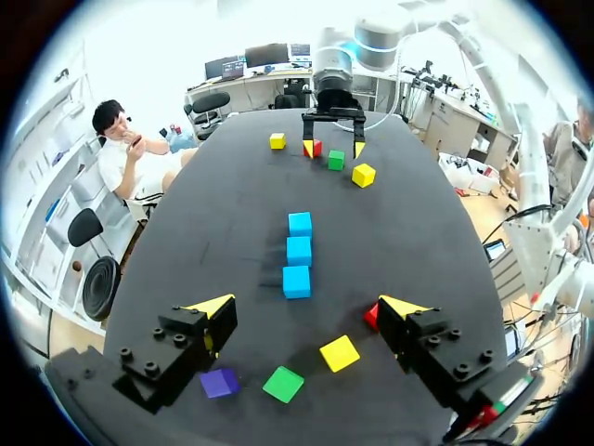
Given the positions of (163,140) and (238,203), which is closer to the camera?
(238,203)

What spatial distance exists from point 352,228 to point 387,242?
6.0cm

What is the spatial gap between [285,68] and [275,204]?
8.928ft

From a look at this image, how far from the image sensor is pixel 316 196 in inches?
13.49

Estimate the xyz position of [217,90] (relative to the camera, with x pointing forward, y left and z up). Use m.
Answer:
(2.284, 1.385, 2.148)

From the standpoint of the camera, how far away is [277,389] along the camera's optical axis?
0.461 feet

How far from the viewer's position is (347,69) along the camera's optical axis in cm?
31.7

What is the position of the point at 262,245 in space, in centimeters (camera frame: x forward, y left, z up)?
(28.2, 6.4, -2.7)

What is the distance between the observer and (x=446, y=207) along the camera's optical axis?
322 millimetres

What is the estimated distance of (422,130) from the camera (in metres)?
2.177

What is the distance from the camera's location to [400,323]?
0.073 metres

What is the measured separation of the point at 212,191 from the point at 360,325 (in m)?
0.357

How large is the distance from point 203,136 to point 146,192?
0.569 m

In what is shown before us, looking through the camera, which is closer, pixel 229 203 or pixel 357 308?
pixel 357 308

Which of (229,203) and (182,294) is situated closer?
(182,294)

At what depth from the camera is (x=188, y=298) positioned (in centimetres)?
22.6

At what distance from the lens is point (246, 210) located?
32.7 centimetres

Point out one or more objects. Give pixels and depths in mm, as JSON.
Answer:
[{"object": "purple cube", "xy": [220, 381], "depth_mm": 140}]
